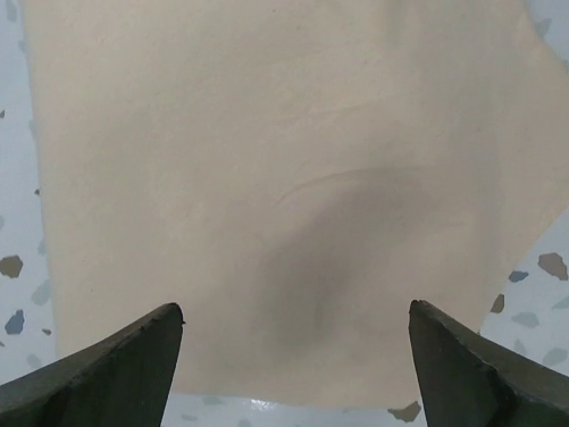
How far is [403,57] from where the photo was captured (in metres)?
0.244

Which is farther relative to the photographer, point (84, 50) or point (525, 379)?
point (84, 50)

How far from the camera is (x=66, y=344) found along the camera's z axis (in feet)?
0.948

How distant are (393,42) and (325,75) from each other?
0.136ft

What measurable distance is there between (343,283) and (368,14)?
0.152 m

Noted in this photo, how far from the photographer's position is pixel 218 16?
0.849 ft

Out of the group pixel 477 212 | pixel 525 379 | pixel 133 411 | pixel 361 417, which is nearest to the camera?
pixel 525 379

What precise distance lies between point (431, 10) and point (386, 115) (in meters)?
0.060

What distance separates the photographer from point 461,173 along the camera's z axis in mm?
245

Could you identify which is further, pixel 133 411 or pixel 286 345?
pixel 286 345

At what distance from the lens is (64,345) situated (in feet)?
0.949

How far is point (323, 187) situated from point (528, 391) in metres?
0.188

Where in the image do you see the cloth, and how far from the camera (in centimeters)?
[291,131], 25.5 centimeters

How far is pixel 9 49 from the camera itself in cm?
28.1

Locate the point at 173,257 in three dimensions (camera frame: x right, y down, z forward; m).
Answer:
(-0.067, 0.027, 0.273)

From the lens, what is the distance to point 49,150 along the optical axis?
282mm

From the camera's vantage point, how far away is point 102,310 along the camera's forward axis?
0.936ft

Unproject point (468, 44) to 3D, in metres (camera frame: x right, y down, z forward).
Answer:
(0.101, -0.092, 0.238)
